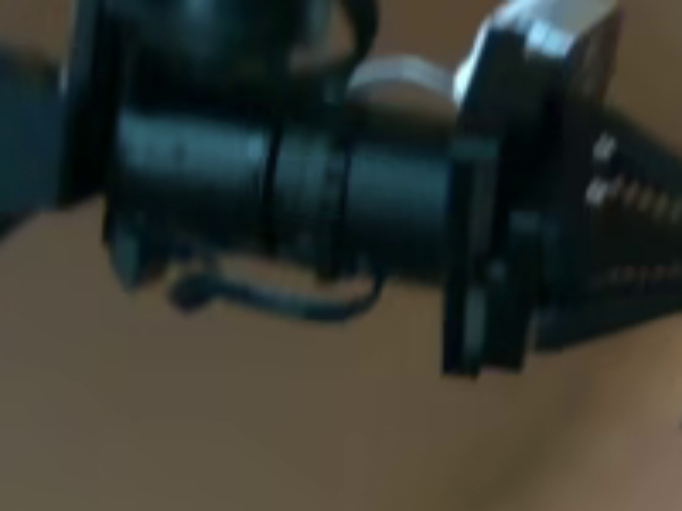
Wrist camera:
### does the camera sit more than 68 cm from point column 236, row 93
No

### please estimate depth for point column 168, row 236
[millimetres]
355 mm

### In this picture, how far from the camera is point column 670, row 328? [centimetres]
92.3 cm

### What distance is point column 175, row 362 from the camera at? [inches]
38.2 in

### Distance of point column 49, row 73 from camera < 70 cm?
Yes

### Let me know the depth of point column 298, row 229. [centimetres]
33.7 cm

